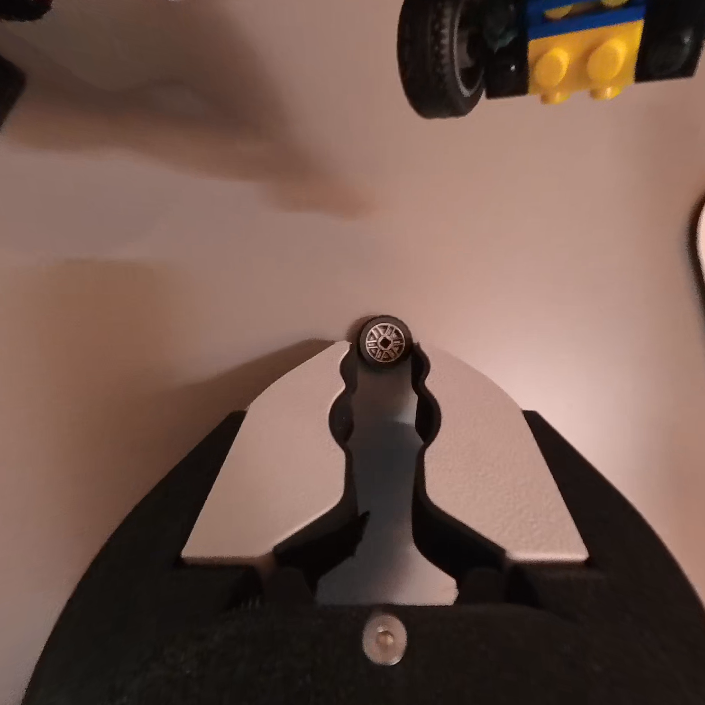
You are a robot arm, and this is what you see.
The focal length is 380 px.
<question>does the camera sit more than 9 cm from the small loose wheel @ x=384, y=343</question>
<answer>yep</answer>
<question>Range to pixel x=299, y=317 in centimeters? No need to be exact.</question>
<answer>15 cm</answer>
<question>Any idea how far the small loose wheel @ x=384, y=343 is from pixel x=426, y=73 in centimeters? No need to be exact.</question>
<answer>9 cm</answer>
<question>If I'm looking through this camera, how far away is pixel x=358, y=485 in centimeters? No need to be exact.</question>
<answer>15 cm</answer>
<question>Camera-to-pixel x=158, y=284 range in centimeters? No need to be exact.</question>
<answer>15 cm</answer>
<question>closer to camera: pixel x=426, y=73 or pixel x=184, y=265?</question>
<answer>pixel x=426, y=73</answer>
